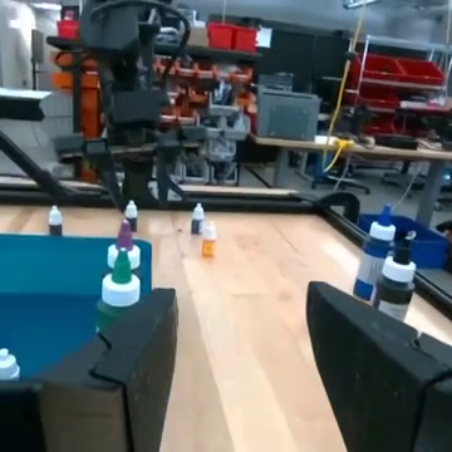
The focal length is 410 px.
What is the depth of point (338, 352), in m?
0.085
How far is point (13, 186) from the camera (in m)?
0.747
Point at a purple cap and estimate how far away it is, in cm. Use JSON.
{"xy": [124, 232], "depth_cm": 33.3}
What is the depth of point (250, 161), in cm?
250.3
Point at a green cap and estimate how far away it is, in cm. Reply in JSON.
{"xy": [122, 270], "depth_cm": 29.6}
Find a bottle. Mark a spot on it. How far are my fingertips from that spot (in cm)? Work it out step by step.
Where the fingertips would meet: at (242, 297), depth ≈ 10.9 cm
Bottle: at (396, 281), depth ≈ 37.8 cm
Ahead = object depth - fingertip depth = 37.8 - 10.9 = 26.9 cm
Right of the fingertips ≈ 17.0 cm
Down from the fingertips ≈ 3.2 cm
Distance = sqrt(ahead^2 + right^2 + down^2) = sqrt(26.9^2 + 17.0^2 + 3.2^2) = 32.0 cm
